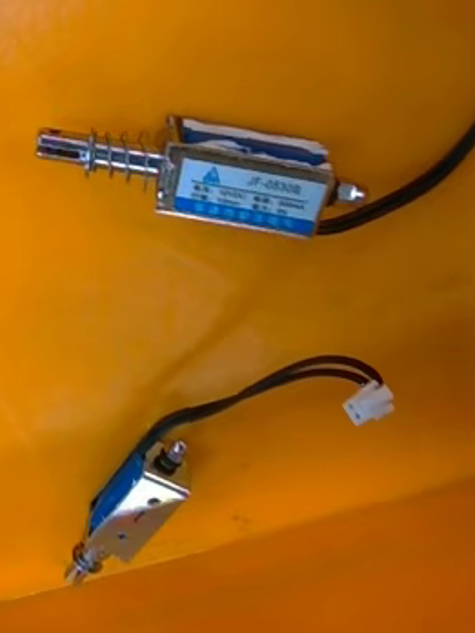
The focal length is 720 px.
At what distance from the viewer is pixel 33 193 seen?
14.2 cm

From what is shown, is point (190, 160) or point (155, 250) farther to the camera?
point (155, 250)

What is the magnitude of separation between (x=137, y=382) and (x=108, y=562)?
0.215 ft

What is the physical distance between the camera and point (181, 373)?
0.554 ft

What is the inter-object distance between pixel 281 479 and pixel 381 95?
99 mm

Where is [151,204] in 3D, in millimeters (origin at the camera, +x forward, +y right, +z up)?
(146, -18, 23)

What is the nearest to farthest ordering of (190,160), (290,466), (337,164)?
(190,160) → (337,164) → (290,466)

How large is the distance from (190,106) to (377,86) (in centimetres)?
3.5

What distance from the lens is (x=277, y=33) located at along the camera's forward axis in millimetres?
133

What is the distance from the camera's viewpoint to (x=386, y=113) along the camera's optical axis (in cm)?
14.3

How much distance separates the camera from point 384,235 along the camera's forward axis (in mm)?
157

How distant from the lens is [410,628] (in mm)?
172

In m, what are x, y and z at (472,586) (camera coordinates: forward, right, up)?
(0.177, 0.057, -0.066)

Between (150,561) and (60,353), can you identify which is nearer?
(60,353)

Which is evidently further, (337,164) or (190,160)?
(337,164)

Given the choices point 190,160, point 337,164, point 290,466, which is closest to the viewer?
point 190,160

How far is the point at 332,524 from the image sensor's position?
0.653ft

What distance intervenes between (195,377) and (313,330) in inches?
1.16

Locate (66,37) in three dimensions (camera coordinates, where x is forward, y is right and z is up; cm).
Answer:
(12.8, -3.1, 5.0)

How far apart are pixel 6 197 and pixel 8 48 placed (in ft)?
0.093

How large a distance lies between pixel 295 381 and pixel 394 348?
0.024 m

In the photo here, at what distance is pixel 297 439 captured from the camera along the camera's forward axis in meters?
0.183

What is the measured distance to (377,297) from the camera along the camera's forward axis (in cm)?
16.5
